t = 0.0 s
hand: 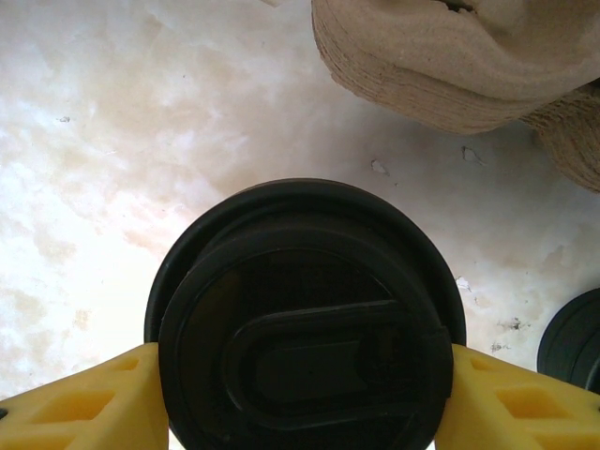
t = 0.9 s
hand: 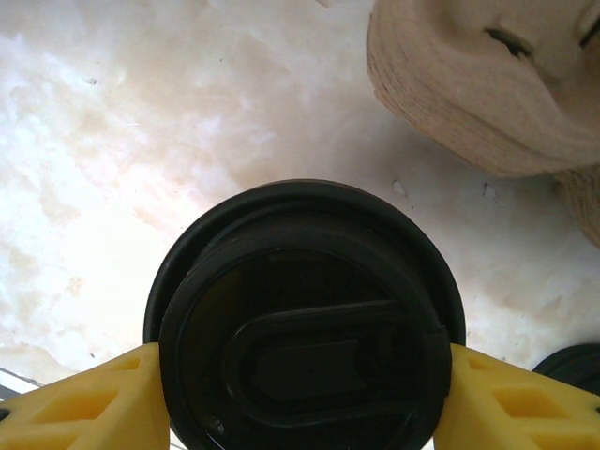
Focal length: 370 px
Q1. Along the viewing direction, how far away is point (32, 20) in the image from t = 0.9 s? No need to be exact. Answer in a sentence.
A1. I'd estimate 0.20 meters.

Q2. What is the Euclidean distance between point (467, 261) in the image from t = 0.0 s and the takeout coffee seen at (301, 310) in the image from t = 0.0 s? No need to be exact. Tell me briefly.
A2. 0.16 meters

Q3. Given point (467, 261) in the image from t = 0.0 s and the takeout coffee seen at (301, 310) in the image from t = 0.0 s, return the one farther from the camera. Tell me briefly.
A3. Point (467, 261) in the image from t = 0.0 s, I'd say.

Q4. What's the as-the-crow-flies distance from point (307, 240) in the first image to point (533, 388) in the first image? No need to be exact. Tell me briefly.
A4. Approximately 0.05 meters.

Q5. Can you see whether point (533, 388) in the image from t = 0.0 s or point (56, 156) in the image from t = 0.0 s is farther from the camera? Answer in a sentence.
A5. Point (56, 156) in the image from t = 0.0 s is the more distant one.

